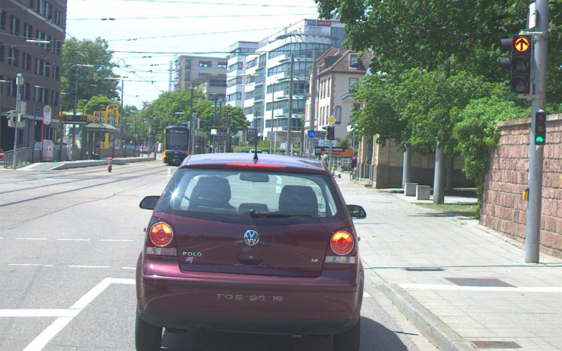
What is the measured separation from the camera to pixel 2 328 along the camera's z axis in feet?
36.7

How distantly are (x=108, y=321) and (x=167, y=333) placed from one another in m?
2.03

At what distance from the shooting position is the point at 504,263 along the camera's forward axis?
19.2 metres

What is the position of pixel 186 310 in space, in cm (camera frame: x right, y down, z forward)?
(-64, 91, 944)

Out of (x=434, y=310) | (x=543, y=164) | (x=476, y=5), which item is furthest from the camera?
(x=476, y=5)

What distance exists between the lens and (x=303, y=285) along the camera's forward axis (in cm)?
947

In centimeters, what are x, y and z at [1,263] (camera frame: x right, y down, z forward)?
(-336, 105, 1671)

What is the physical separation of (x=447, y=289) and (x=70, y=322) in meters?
4.96

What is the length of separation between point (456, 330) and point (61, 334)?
3.16m

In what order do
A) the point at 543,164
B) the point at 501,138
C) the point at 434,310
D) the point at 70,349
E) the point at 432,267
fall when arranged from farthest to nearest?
the point at 501,138 > the point at 543,164 > the point at 432,267 > the point at 434,310 > the point at 70,349

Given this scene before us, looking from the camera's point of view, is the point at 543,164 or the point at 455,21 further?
the point at 455,21

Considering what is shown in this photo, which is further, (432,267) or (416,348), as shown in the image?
(432,267)

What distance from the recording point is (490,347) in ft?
33.7

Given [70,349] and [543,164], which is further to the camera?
[543,164]

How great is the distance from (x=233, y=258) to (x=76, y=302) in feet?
12.3

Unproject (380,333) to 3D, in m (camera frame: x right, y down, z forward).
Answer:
(0.85, 1.34, 11.84)

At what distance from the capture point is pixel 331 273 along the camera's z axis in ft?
31.1

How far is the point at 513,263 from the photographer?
19187 mm

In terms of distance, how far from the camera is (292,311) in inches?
371

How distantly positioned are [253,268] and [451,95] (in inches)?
1399

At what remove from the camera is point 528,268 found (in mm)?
18462

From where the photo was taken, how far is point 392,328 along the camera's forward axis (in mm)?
12157

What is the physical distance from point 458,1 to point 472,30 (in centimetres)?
455
